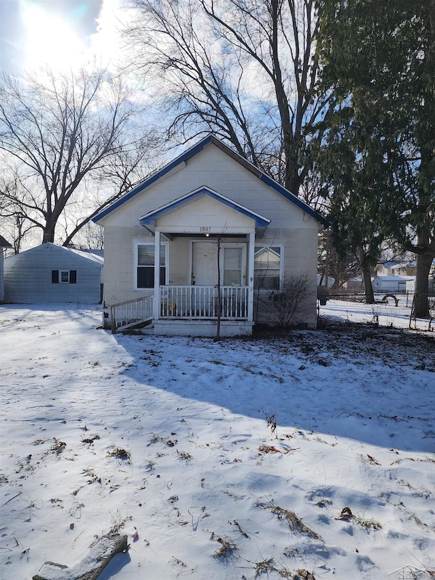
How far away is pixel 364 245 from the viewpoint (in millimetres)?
9414

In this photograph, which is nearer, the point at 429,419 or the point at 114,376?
the point at 429,419

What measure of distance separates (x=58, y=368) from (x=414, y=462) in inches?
217

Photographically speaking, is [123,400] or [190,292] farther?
[190,292]

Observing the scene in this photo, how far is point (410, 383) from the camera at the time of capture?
5.82 meters

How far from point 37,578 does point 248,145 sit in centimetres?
2140

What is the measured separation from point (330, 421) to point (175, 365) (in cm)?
309

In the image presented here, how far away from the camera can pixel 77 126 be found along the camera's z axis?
105 ft

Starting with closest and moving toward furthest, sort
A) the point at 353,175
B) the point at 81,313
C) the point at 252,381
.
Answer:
the point at 252,381 → the point at 353,175 → the point at 81,313

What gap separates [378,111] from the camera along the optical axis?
7625 millimetres

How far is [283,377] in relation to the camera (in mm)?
5875

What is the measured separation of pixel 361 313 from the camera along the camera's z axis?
1811 centimetres

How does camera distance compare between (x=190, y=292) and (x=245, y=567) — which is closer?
(x=245, y=567)

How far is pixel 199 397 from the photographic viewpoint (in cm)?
493

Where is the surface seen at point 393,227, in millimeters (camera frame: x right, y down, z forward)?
(4278, -1517, 8211)

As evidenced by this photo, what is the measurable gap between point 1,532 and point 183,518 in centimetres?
121

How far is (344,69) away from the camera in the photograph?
25.8 feet

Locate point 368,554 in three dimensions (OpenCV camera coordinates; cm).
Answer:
(96, 169, 217)

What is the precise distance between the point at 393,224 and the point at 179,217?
543 centimetres

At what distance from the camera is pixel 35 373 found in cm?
575

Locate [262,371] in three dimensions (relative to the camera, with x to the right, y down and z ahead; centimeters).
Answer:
(81, 148, 615)

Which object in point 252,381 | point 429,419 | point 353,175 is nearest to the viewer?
point 429,419

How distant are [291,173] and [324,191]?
860 cm
